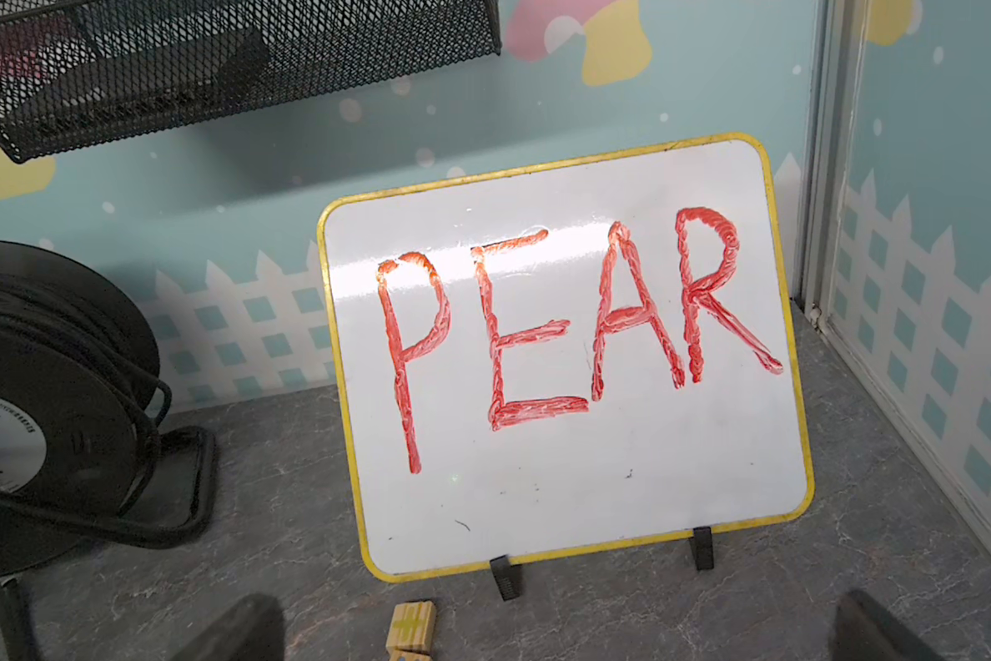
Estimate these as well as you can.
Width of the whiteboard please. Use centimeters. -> 35.3
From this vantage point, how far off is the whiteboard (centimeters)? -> 43.6
